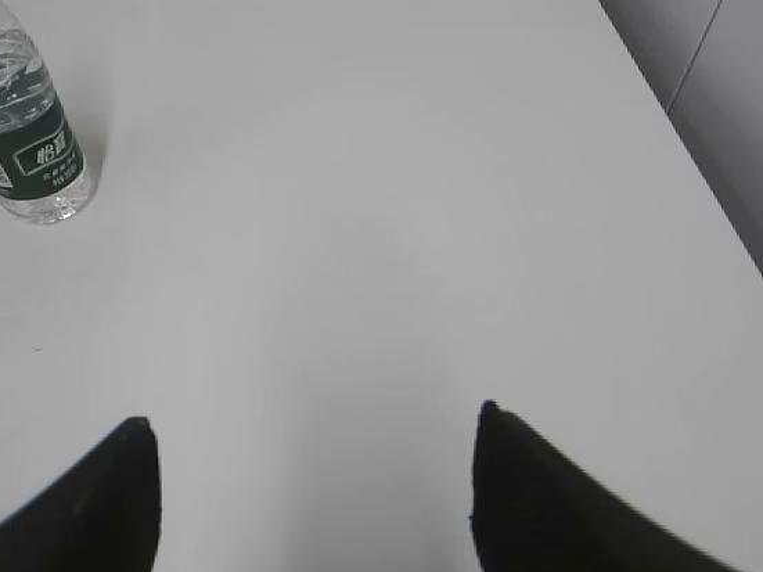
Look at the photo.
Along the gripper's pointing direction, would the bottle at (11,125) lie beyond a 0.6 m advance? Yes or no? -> No
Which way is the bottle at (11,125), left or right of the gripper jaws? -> left
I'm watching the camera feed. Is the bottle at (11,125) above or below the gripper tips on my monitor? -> Above
